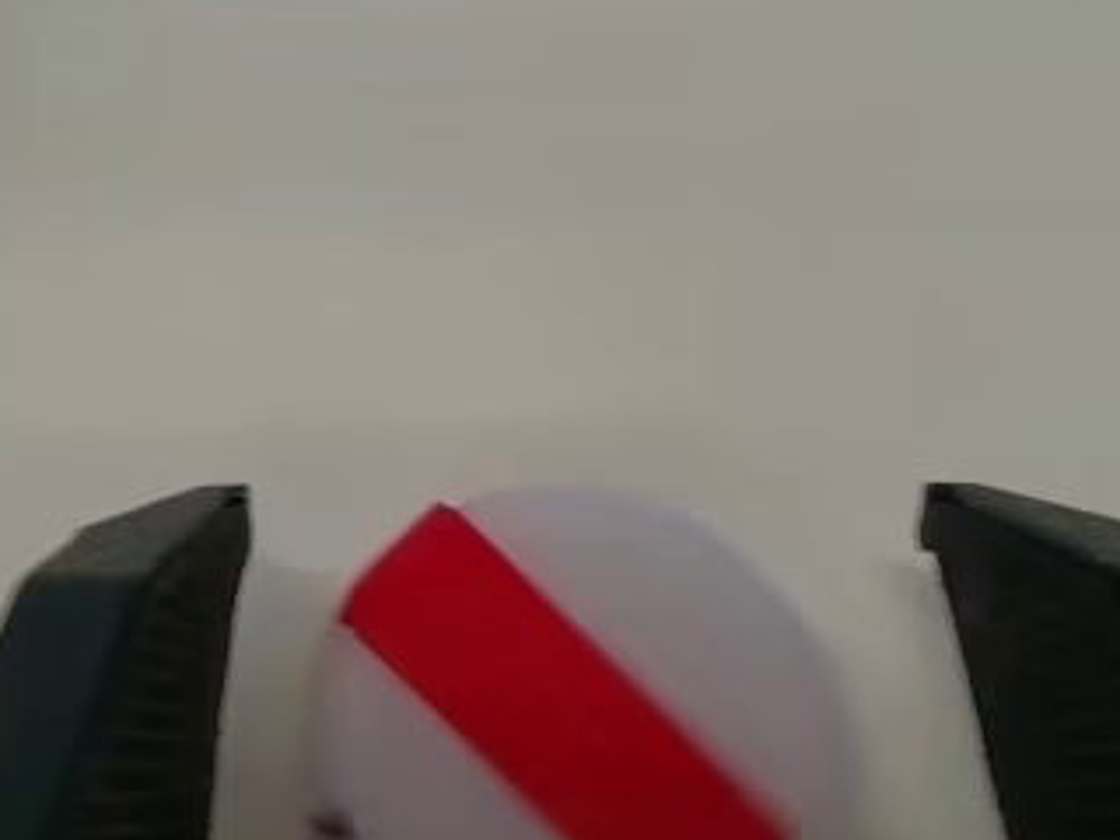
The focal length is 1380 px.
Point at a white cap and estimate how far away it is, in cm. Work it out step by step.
Location: (589, 782)
Edge pixels: (309, 801), (855, 801)
Span in pixels = 855 − 309 = 546 px
Actual span ≈ 3.5 cm
Depth = focal length × actual span / span in pixels = 1380 × 3.5 / 546 = 8.8 cm
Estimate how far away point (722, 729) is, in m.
0.086
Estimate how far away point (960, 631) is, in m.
0.093
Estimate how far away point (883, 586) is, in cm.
10.4
